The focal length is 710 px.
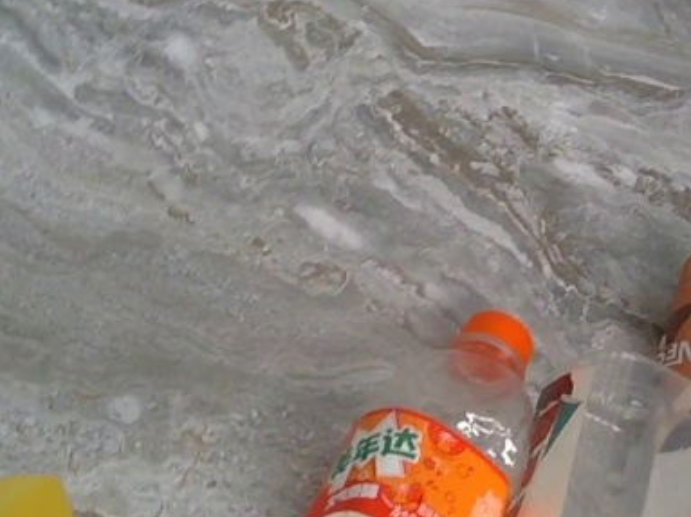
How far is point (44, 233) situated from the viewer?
27.5 centimetres

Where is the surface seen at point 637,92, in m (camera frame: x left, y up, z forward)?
(-0.187, 0.106, 0.436)

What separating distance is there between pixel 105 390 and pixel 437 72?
238 millimetres

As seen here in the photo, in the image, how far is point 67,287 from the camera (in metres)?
0.27

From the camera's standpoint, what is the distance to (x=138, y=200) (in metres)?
0.29

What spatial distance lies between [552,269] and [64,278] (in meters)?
0.22

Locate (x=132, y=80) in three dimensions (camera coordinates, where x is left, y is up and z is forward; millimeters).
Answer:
(93, 79, 321)

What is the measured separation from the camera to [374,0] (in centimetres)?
39.8

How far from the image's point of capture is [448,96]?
379 mm

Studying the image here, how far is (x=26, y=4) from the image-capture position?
32.4 centimetres

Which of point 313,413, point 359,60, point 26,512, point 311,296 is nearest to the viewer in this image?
point 26,512

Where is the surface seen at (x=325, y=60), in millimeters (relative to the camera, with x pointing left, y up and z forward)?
(10, 101, 363)

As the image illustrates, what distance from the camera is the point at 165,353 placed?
0.27m

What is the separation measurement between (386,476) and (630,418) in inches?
3.56

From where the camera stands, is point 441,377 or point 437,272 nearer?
point 441,377

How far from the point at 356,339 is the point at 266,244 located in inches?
2.17

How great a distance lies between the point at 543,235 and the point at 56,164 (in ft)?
0.73

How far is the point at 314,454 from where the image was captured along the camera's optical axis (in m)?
0.26

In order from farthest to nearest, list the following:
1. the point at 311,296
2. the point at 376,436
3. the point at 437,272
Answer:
the point at 437,272 > the point at 311,296 > the point at 376,436

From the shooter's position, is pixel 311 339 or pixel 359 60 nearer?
pixel 311 339

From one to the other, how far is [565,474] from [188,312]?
149 millimetres

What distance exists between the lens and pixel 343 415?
275 mm
